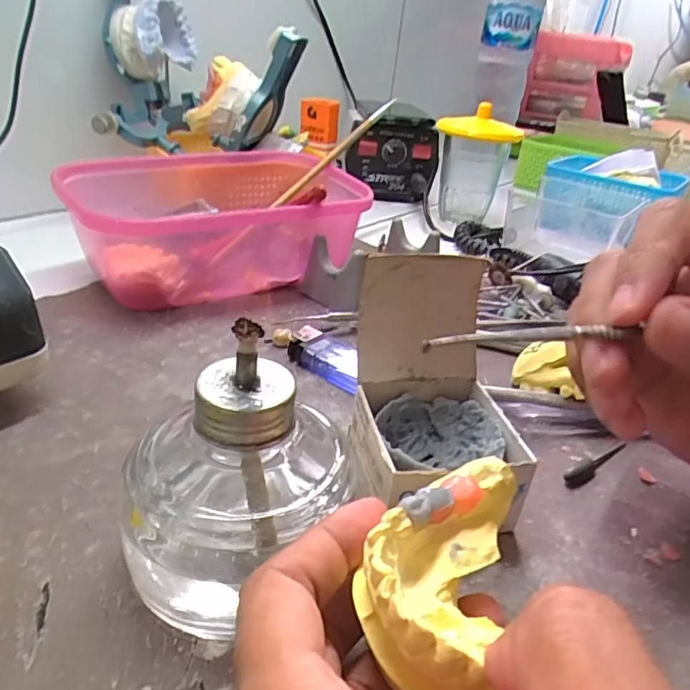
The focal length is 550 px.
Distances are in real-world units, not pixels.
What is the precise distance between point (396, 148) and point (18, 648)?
1.847 feet

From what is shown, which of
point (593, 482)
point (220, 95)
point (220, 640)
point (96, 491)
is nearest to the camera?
point (220, 640)

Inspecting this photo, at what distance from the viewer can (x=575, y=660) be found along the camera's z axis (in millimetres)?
83

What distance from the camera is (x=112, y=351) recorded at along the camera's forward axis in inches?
11.41

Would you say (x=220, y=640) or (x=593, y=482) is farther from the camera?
(x=593, y=482)

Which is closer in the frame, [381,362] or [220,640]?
[220,640]

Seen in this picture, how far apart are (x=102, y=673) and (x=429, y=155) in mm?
569

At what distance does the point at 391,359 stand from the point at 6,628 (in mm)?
155

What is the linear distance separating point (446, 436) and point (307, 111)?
46.2cm

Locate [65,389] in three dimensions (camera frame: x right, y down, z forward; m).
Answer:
(-0.131, 0.021, 0.259)

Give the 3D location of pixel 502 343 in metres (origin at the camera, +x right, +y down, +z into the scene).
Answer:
(0.097, -0.001, 0.338)

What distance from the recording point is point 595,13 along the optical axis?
4.283ft

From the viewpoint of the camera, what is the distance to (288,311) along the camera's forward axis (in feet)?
1.18

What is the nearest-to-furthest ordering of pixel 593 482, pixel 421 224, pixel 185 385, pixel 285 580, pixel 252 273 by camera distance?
pixel 285 580
pixel 593 482
pixel 185 385
pixel 252 273
pixel 421 224

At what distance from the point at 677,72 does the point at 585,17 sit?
0.80 m

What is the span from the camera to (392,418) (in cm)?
23.0

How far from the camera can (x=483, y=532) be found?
150mm

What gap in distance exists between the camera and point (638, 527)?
219 mm

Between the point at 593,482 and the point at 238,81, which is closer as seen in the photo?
the point at 593,482

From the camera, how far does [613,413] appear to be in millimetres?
172

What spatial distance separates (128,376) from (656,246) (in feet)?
0.76

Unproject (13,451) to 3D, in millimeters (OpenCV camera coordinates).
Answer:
(-133, 42, 221)

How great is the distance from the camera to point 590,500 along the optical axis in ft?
0.76
